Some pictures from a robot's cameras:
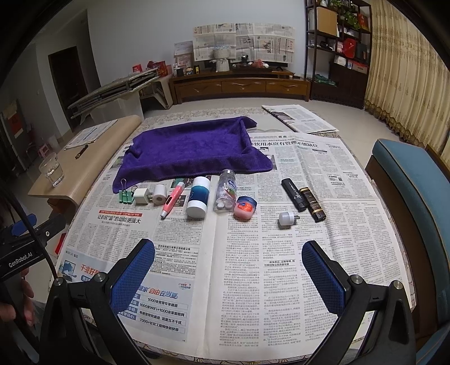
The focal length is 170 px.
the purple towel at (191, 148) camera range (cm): 46.1
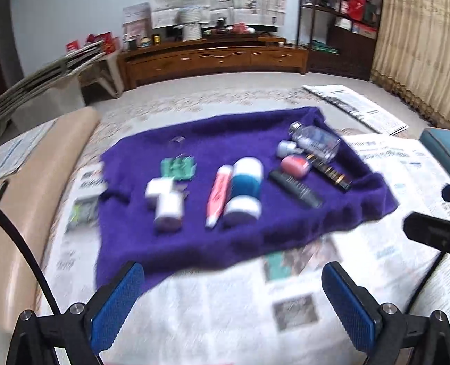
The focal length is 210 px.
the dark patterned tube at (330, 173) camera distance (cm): 26.6
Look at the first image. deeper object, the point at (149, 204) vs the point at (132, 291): point at (149, 204)
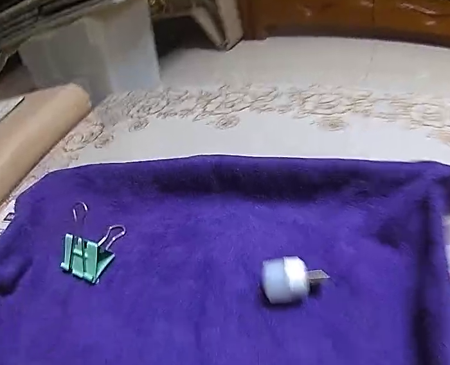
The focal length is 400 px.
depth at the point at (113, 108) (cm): 54.5
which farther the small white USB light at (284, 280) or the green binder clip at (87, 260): green binder clip
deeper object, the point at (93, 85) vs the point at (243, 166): point at (93, 85)
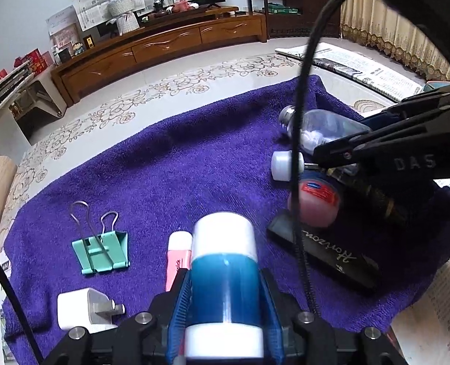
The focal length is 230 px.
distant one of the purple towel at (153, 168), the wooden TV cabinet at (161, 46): wooden TV cabinet
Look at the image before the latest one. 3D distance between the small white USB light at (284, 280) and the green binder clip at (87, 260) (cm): 14.9
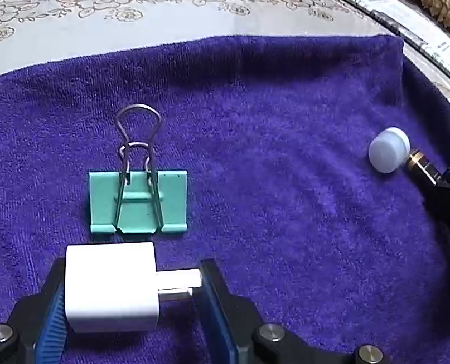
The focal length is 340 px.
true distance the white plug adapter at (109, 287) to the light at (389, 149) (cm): 17.2
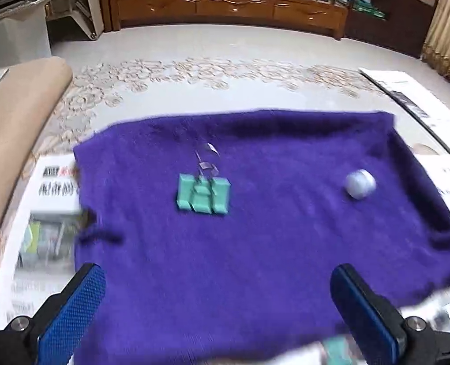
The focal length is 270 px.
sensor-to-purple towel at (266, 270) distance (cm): 20.0
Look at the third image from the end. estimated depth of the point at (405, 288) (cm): 10.3
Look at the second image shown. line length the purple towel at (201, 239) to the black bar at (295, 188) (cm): 13.1
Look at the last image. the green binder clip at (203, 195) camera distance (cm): 22.7
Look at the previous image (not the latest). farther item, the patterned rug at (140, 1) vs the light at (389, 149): patterned rug
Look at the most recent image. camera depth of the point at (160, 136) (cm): 25.9
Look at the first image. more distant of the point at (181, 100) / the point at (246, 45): point at (181, 100)
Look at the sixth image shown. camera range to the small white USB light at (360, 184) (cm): 24.1
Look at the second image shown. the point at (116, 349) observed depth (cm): 13.4
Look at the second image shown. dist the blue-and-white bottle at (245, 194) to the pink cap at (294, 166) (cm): 8.3
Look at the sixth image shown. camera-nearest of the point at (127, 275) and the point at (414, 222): point at (127, 275)
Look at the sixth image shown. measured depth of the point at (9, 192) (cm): 22.4
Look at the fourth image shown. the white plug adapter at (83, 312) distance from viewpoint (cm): 9.8
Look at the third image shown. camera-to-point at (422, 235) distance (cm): 21.9
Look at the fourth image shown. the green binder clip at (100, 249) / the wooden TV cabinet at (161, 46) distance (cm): 189.2
